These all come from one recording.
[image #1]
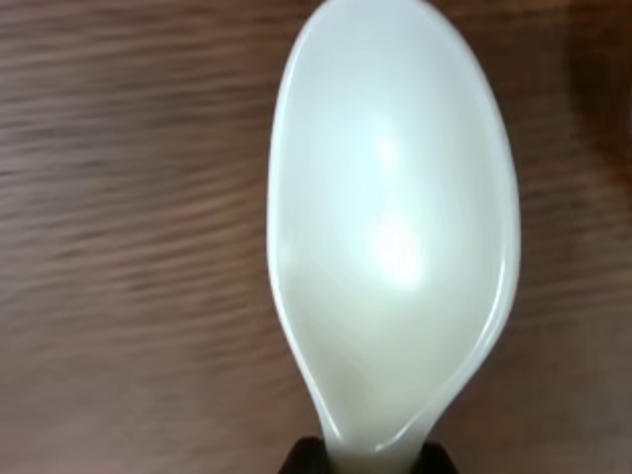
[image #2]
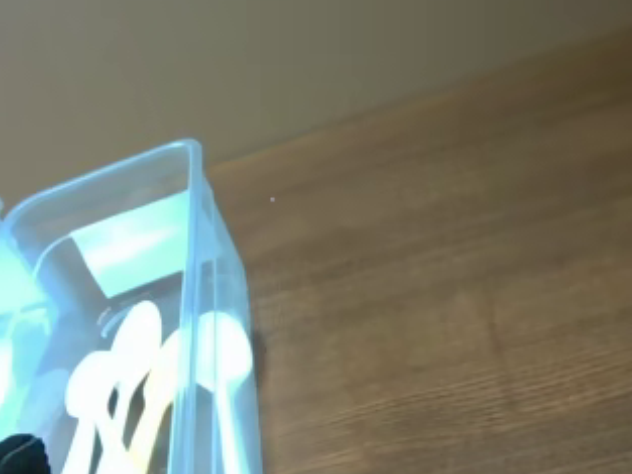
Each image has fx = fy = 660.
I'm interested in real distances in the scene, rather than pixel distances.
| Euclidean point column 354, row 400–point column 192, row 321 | 9.6 centimeters |
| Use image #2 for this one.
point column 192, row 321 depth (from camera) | 28.8 centimeters |
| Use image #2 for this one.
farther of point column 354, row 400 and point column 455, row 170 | point column 455, row 170 |
